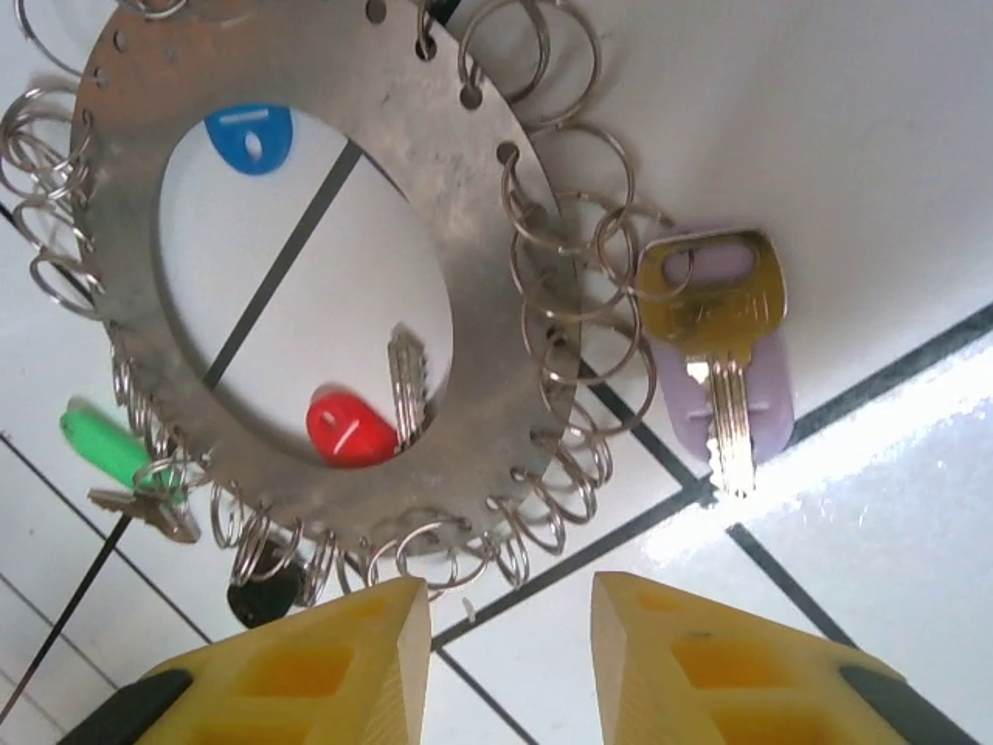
To center on the lilac tag located at (771, 405), the arm must translate right.
Projected onto the approach axis, the distance from the fingertips to the red-headed key comes to 0.065 meters.
Aligning the TCP with the blue tag located at (250, 137) requires a shift to the left.
To line up with the red-headed key, the gripper must shift left.
